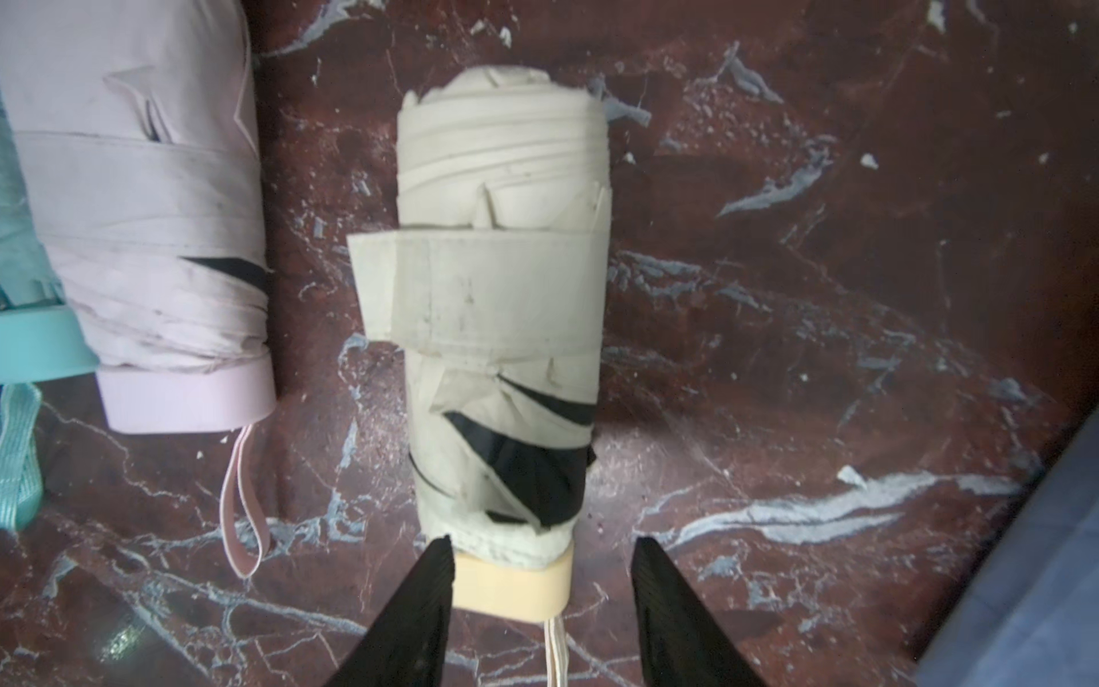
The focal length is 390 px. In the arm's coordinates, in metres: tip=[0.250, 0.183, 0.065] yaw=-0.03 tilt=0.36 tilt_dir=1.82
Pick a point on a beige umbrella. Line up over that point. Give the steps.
Beige umbrella: at (505, 297)
Going straight down, the gripper lands at: (549, 515)
Gap right in the picture ≈ -0.011 m
Gap up in the picture ≈ 0.060 m
Picture right, in the arm's axes = (cos(yaw), sin(yaw)) = (cos(-0.03), sin(-0.03)) = (1.000, -0.030)
Picture up, in the arm's axes = (-sin(yaw), cos(yaw)) = (0.030, 1.000)
Move = gap right × picture right + gap up × picture up = -0.011 × (1.000, -0.030) + 0.060 × (0.030, 1.000) = (-0.009, 0.060) m
Target = tip + move = (0.250, 0.183) + (-0.009, 0.060) = (0.241, 0.243) m
Distance to move = √((-0.009)² + 0.060²) = 0.061 m
Lined up before moving (within 0.02 m)? 0.061 ≥ 0.02, so no
